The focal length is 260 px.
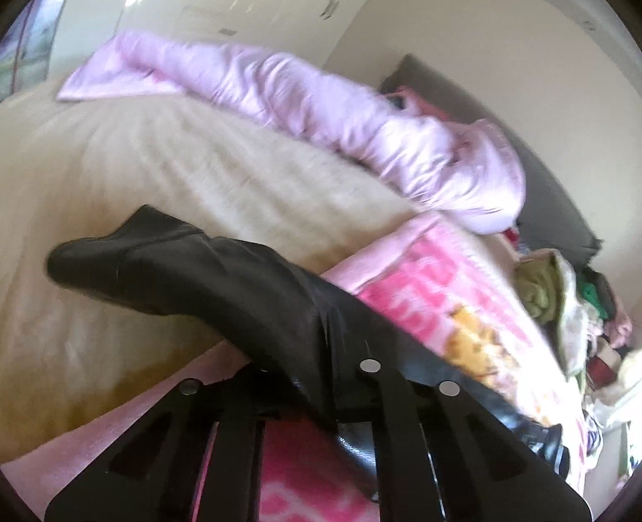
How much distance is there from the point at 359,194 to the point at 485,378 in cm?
38.1

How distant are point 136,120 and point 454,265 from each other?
589 mm

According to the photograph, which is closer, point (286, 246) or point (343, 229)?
point (286, 246)

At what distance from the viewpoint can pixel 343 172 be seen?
50.9 centimetres

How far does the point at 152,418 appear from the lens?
2.00 inches

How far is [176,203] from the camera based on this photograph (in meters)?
0.225

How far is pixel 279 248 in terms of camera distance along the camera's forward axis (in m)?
0.261

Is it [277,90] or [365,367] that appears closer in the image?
[365,367]

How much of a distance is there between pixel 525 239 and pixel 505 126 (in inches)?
33.06

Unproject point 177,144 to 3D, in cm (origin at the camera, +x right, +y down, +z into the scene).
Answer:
(-20.1, -16.3, 28.9)

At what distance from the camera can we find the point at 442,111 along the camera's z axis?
4.799 ft

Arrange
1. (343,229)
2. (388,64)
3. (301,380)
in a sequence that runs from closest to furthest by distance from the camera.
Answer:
(301,380) → (343,229) → (388,64)

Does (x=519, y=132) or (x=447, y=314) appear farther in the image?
(x=519, y=132)

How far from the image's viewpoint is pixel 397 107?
2.794ft

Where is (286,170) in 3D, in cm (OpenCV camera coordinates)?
(-5.5, -14.5, 38.9)

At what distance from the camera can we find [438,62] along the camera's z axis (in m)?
1.444

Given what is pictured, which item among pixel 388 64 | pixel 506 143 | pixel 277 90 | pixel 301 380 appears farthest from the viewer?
pixel 388 64

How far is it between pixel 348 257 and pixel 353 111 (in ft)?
1.069

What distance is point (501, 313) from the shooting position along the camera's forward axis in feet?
1.353

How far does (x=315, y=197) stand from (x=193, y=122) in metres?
0.254

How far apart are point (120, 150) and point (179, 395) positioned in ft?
1.046

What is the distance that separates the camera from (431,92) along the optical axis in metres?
1.456

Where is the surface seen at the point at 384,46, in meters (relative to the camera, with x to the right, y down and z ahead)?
(0.574, -1.880, 1.608)
